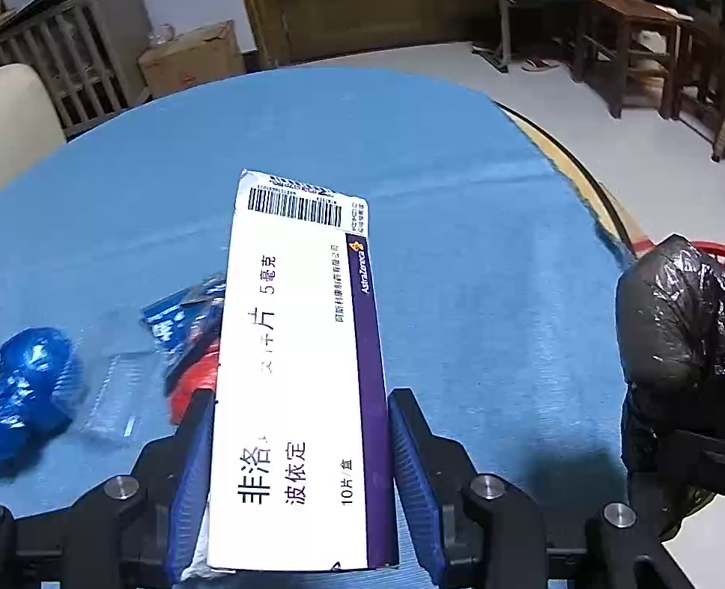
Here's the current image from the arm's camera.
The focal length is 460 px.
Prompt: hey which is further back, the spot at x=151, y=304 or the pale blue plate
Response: Not in view

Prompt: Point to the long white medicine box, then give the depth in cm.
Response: x=299, y=369, 11.8 cm

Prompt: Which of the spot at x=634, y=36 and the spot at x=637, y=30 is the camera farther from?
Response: spot at x=634, y=36

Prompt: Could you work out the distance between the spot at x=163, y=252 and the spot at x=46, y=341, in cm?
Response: 16.1

